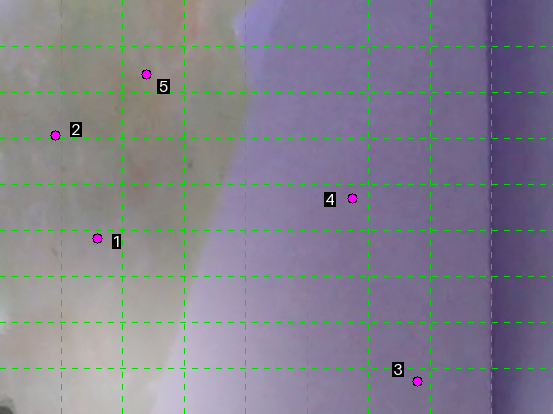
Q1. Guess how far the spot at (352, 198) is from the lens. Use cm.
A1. 14.7

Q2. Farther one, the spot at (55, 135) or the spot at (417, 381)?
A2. spot at (55, 135)

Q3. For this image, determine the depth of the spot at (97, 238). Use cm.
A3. 24.3

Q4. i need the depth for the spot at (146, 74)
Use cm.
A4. 21.0

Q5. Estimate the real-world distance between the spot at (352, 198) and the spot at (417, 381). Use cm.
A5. 3.4

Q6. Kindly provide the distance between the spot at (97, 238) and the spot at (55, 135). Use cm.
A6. 3.9

